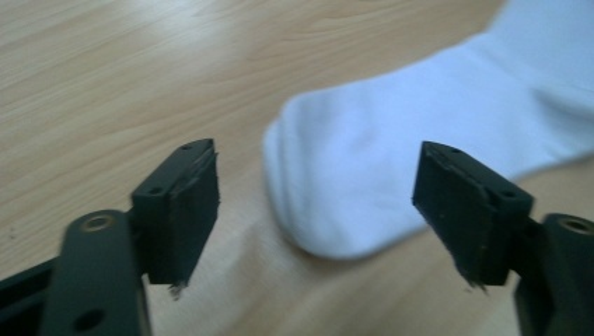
| distance from camera to the sock located at (392, 161) | 6.1 inches. |
| distance from camera to the spot at (493, 118) | 6.7 inches. |
| distance from camera to the spot at (591, 161) | 6.3 inches. |
| distance from camera to the spot at (369, 24) | 7.9 inches. |
| distance from camera to the spot at (294, 240) | 5.5 inches. |
